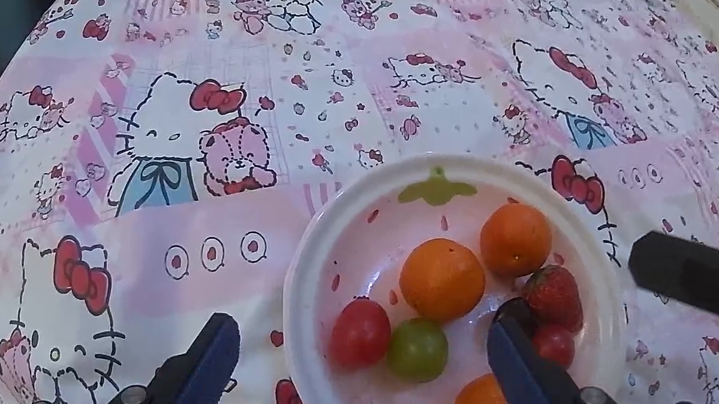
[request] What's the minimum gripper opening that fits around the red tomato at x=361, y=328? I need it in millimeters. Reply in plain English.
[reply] Around 28 mm across.
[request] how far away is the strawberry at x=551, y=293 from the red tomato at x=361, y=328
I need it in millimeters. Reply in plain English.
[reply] About 109 mm.
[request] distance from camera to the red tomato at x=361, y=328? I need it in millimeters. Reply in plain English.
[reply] Approximately 168 mm.
